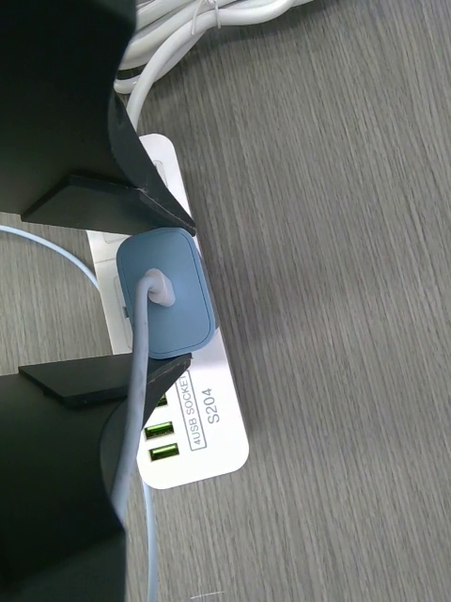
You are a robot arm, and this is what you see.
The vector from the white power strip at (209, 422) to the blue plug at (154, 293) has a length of 76 mm.
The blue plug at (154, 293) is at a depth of 108 mm.
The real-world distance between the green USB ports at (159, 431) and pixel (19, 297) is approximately 108 mm.
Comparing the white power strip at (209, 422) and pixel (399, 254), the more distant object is pixel (399, 254).
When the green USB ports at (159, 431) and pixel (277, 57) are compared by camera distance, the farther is pixel (277, 57).
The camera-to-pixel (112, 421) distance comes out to 71 mm.
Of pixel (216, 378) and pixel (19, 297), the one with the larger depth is pixel (19, 297).
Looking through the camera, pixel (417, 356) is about 189 mm away.
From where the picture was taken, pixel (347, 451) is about 183 mm away.
